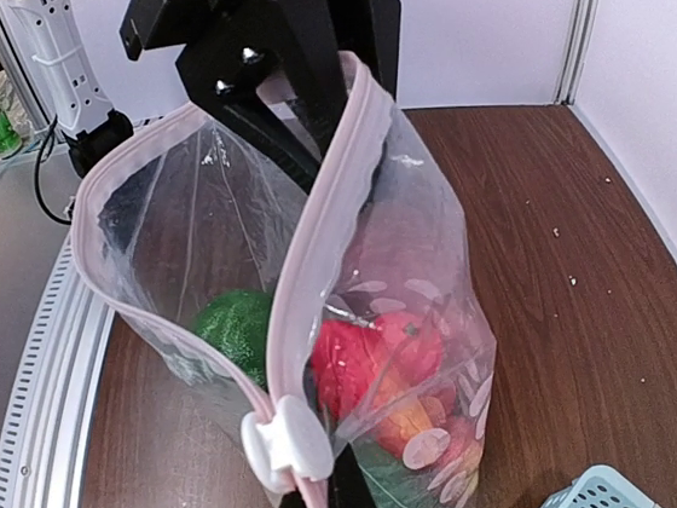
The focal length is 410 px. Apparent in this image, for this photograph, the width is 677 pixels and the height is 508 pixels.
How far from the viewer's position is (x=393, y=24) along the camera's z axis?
13.3cm

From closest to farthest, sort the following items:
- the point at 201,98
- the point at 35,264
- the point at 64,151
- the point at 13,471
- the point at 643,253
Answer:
the point at 201,98 → the point at 13,471 → the point at 643,253 → the point at 35,264 → the point at 64,151

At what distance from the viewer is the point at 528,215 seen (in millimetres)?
475

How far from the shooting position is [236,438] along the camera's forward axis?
322mm

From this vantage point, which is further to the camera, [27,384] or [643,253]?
[643,253]

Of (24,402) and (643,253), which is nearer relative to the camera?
(24,402)

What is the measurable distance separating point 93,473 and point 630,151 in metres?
0.817

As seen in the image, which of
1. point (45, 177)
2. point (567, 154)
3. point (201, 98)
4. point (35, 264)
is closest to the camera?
point (201, 98)

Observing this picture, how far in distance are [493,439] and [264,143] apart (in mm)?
316

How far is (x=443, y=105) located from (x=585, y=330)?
46.8 cm

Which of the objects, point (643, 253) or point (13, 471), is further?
point (643, 253)

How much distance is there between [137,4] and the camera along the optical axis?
0.106 m

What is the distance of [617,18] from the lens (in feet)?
1.550

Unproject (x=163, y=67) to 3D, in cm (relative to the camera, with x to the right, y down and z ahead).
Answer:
(-30.0, -32.0, 61.0)

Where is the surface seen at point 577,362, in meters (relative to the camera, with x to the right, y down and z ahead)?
(0.238, 0.109, 0.353)

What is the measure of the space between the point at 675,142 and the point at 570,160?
6.63 inches

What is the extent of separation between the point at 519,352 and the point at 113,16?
2.432 feet

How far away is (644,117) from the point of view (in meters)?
0.472

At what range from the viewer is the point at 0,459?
30.4 centimetres

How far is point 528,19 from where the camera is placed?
0.560 m

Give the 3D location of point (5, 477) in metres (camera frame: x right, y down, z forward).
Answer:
(-0.354, 0.245, 0.292)

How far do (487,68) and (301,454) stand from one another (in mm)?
713

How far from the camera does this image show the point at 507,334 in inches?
15.01
